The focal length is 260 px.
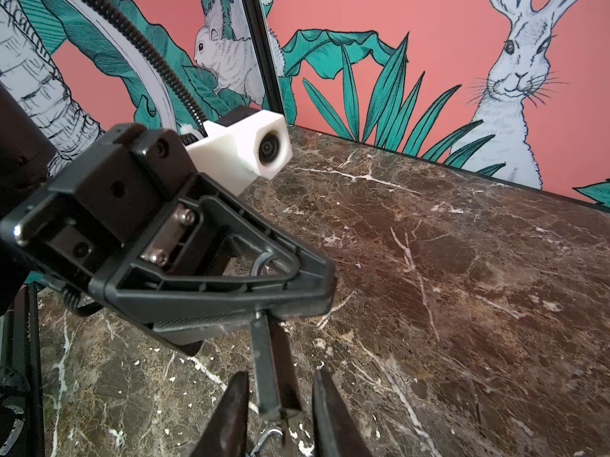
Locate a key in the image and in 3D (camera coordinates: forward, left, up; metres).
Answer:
[279,418], at (0.074, 0.008, -0.053)

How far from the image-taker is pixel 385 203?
46.2cm

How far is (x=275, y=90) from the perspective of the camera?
28.82 inches

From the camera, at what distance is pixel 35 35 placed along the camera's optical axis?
1.258 ft

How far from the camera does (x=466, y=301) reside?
329 millimetres

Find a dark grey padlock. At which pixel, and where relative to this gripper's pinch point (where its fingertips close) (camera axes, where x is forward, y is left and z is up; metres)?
(273,367), offset (-0.012, -0.001, 0.012)

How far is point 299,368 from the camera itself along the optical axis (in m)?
0.304

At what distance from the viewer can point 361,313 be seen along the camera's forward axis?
338 mm

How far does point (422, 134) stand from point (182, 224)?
535 mm

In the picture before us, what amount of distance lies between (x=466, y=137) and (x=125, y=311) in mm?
554

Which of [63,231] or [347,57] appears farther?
[347,57]

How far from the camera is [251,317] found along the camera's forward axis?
9.7 centimetres

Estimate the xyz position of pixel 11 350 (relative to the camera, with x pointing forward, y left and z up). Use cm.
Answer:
(38.0, 50.5, -19.6)

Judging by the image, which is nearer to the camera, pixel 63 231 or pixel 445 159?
pixel 63 231

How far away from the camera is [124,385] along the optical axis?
1.047 feet

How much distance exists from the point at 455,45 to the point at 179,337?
1.717ft

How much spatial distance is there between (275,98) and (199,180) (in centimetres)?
70.7

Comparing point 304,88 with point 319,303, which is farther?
point 304,88

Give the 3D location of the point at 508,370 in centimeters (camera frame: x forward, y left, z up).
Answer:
(27.6, -20.2, -13.4)

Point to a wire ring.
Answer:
(265,439)
